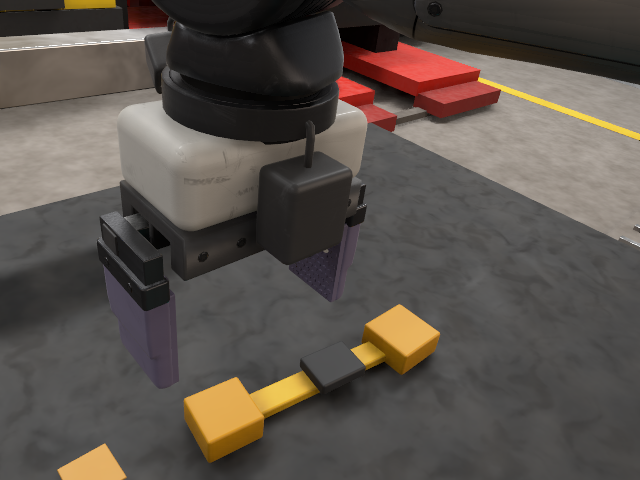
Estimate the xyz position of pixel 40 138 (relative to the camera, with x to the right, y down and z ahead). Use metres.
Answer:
(-1.416, -0.514, 2.670)

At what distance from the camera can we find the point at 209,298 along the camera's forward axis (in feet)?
1.525

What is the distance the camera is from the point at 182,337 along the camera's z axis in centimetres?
42.2

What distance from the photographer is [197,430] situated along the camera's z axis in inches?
13.22

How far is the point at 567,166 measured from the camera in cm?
317.9

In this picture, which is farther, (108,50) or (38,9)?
(38,9)

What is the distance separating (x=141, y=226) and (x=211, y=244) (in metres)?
0.033

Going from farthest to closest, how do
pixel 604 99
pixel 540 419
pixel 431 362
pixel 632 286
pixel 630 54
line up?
pixel 604 99
pixel 632 286
pixel 431 362
pixel 540 419
pixel 630 54

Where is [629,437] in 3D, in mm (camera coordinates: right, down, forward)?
(230, 147, 391)

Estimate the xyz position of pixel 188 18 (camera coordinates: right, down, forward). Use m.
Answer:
(-0.042, -0.071, 0.168)

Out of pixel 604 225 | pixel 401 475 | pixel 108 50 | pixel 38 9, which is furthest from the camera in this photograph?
pixel 38 9

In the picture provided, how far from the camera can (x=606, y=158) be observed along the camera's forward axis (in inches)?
132.54

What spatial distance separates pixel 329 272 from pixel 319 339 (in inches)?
6.44

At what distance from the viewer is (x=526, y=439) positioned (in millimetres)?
379

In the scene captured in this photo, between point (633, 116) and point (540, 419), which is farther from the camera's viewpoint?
point (633, 116)

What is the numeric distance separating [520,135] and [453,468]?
3.526 metres

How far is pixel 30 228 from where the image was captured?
52.0 centimetres

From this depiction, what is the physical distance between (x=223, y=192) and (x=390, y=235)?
16.22 inches

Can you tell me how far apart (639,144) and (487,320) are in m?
3.865

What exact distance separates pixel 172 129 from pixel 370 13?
0.261 feet

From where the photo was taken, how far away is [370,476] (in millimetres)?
341

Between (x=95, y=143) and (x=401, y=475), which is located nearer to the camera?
(x=401, y=475)

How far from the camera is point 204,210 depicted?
0.189 meters
